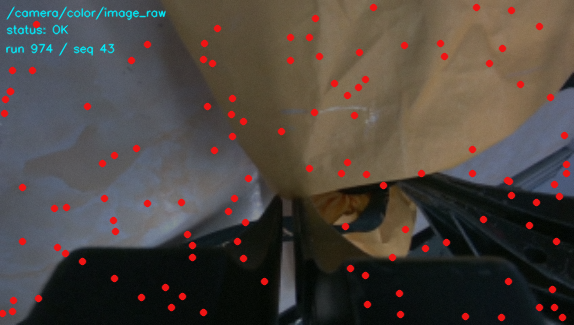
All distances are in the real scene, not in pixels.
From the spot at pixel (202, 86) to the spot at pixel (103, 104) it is 4.0 cm.
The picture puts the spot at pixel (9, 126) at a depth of 10.3 cm.
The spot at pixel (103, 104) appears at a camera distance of 11.5 cm.
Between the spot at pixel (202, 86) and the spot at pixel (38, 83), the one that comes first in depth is the spot at pixel (38, 83).
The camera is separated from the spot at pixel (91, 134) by 11.8 cm.
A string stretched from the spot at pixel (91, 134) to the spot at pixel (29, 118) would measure 2.0 cm.
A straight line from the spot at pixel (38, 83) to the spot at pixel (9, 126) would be 1.9 cm long.
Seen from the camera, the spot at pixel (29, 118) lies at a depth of 10.5 cm.
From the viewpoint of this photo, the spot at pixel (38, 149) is 11.2 cm away.
